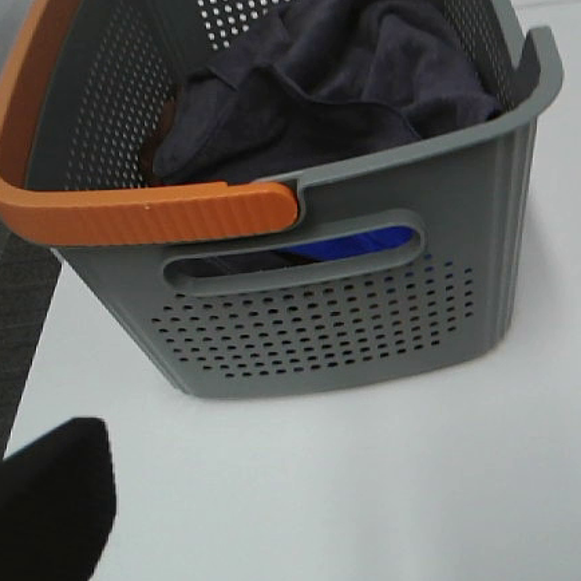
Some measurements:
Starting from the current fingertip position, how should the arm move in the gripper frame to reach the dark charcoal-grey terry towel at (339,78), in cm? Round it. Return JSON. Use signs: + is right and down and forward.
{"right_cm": -2, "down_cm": -4, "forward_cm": 42}
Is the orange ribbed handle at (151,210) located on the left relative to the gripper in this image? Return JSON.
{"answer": true}
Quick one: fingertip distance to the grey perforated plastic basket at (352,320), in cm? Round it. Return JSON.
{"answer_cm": 24}
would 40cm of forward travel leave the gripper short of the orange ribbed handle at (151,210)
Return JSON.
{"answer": false}
